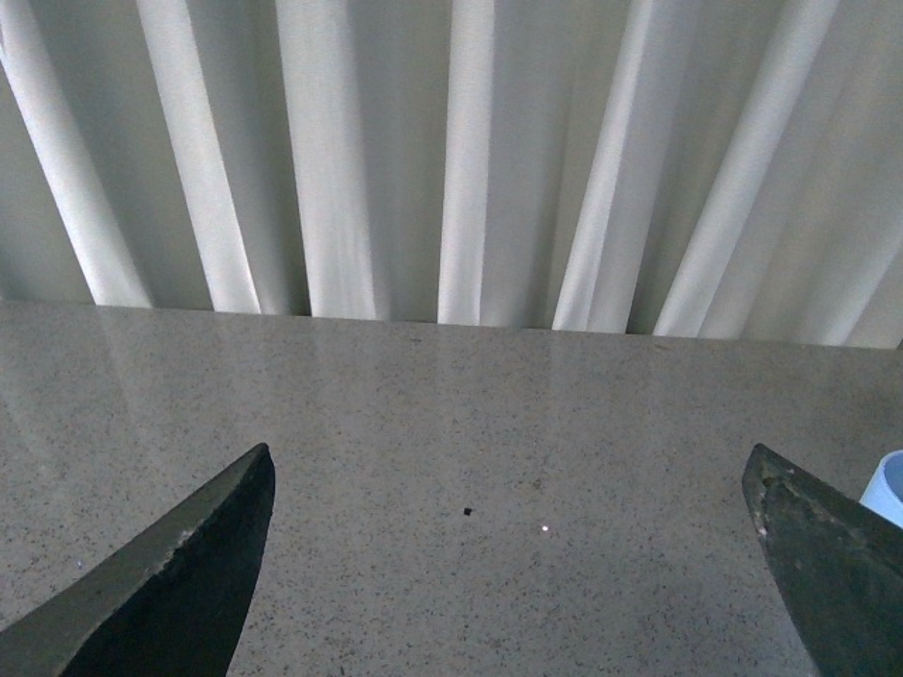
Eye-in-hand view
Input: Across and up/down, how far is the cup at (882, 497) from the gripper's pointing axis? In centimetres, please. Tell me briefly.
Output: You'd move 23.6 centimetres right and 16.3 centimetres down.
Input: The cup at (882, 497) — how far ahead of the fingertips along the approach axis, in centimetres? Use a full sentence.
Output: Counting only the direction the gripper points, the cup at (882, 497) is ahead of the jaw tips by 15.4 centimetres.
